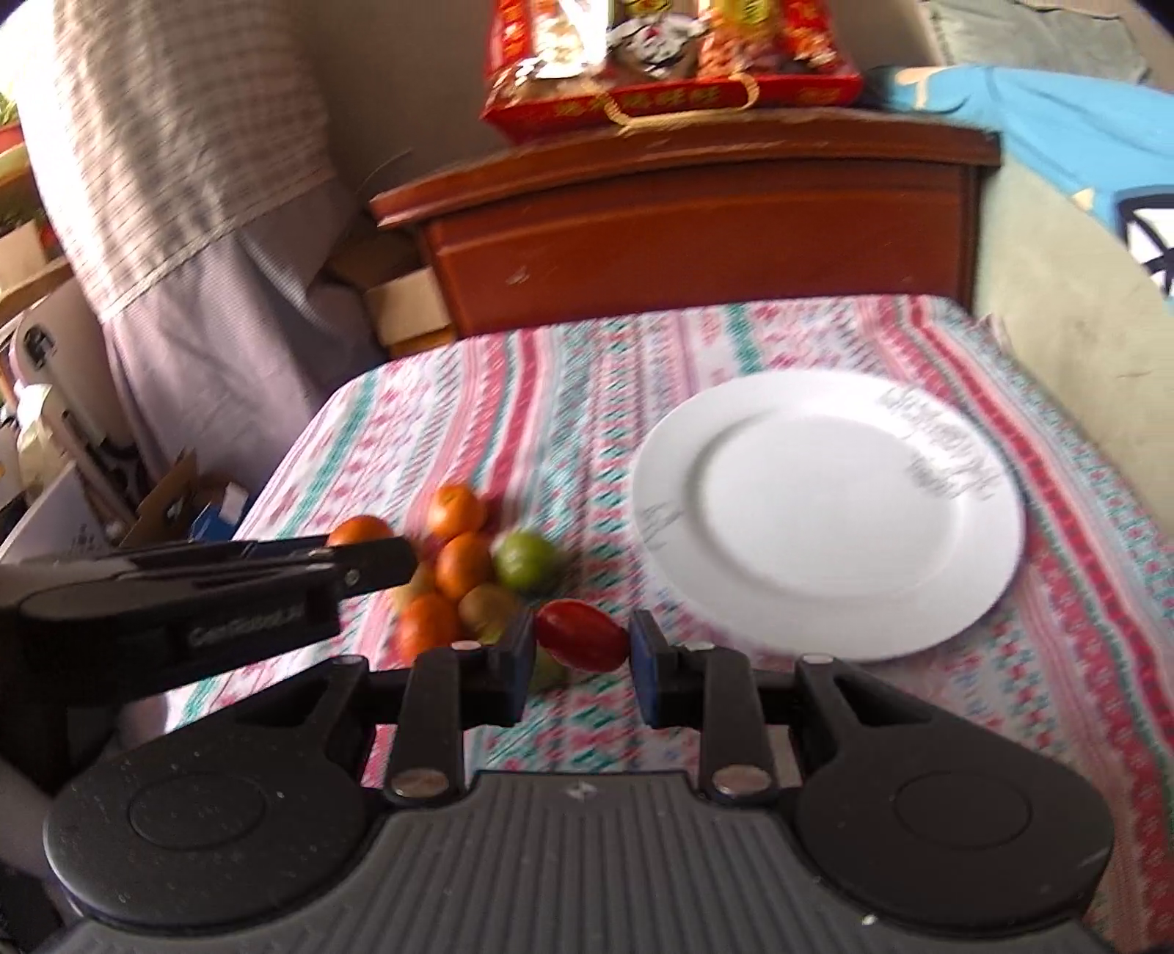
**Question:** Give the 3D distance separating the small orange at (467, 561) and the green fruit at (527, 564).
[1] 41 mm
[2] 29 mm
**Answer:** [2]

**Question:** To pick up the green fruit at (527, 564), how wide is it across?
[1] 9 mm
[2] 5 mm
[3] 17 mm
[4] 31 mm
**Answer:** [4]

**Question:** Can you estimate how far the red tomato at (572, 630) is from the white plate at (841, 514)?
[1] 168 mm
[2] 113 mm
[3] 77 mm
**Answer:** [1]

